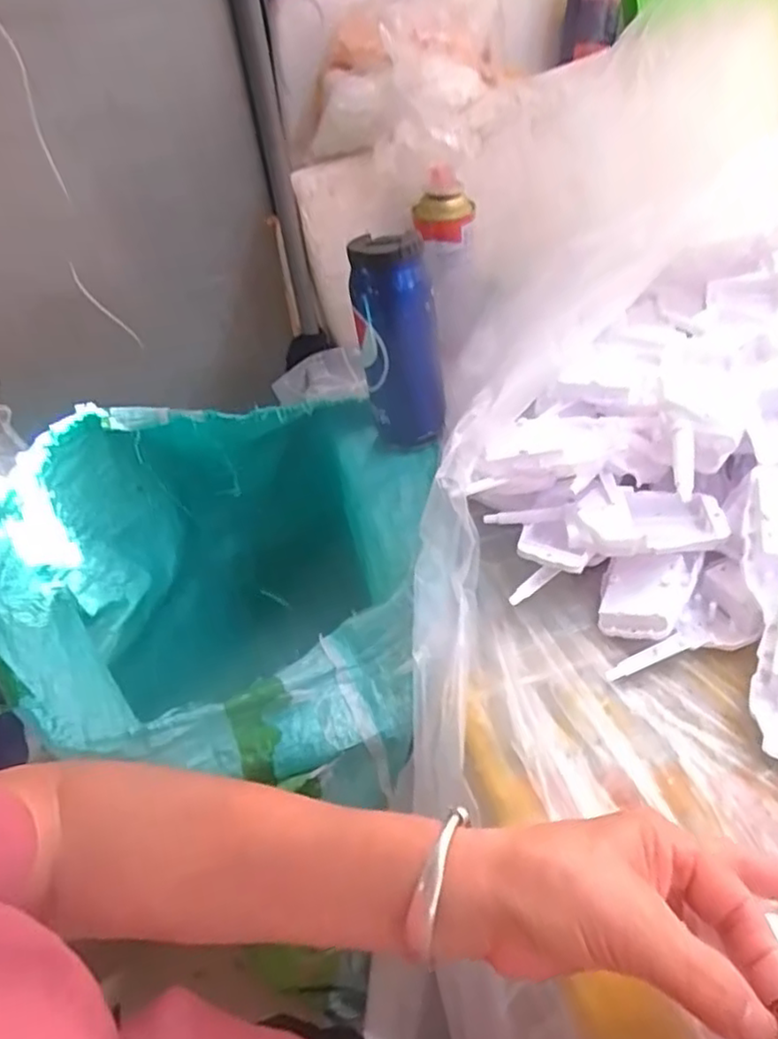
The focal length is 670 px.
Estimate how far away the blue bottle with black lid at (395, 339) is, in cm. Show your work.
Opposite edges: (381, 235), (416, 447)
True size ≈ 19.0 cm
Size in the image = sqrt((416 - 381)^2 + (447 - 235)^2) = 215 px
Distance from the camera = focal length * true size / size in the image = 670 * 19.0 / 215 = 59.2 cm
